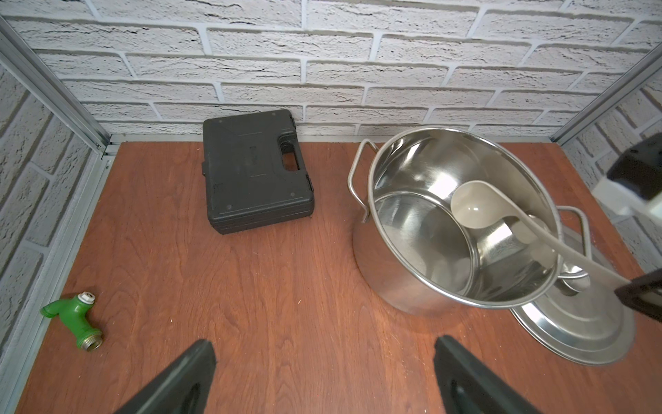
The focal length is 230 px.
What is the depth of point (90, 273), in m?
0.395
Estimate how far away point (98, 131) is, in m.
0.517
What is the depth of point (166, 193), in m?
0.471
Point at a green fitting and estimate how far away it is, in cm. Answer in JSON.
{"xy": [72, 308], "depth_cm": 34.6}
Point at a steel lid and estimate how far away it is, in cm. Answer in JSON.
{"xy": [582, 325], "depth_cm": 41.3}
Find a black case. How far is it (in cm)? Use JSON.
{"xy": [258, 194], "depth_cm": 41.3}
